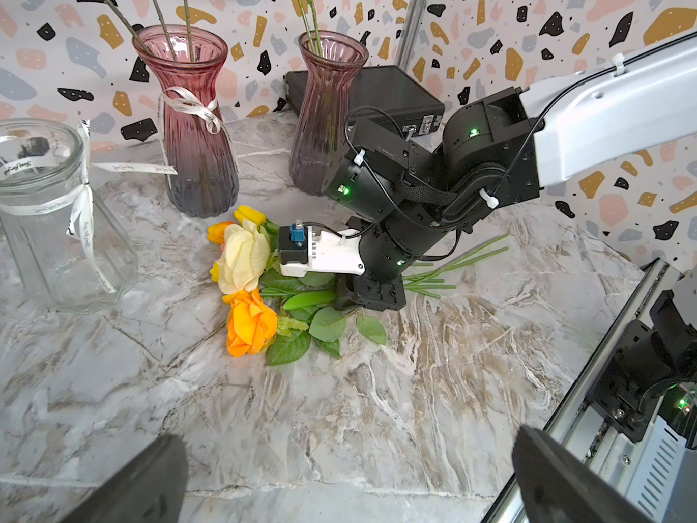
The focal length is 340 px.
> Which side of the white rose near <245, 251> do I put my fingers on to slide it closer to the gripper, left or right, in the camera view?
left
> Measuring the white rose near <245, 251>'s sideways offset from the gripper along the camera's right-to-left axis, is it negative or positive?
positive
